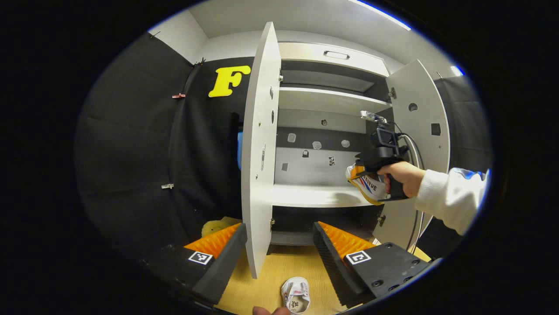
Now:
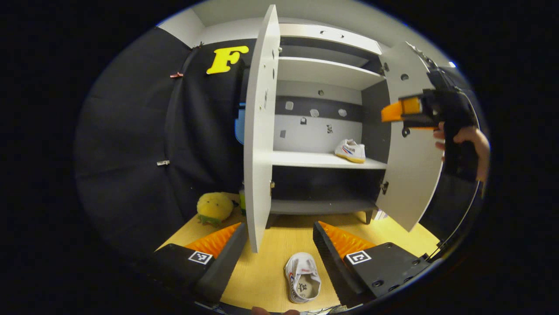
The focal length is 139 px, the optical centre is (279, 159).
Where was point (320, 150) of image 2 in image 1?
[321, 183]
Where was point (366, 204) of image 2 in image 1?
[363, 235]
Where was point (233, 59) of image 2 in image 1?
[235, 81]
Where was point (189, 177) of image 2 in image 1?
[192, 200]
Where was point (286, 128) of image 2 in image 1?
[288, 161]
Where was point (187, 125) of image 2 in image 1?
[190, 150]
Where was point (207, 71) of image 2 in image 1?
[209, 94]
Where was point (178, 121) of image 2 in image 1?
[181, 145]
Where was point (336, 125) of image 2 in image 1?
[338, 157]
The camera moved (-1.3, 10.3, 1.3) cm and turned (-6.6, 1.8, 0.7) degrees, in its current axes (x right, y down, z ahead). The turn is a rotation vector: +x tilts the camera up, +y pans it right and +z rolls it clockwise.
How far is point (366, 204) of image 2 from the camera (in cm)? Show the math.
Same point in image 1: (363, 235)
Lens distortion: too large to triangulate
Estimated depth ≈ 48.1 cm
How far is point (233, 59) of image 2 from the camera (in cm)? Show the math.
Same point in image 1: (235, 81)
Lens distortion: too large to triangulate
Estimated depth ≈ 69.9 cm
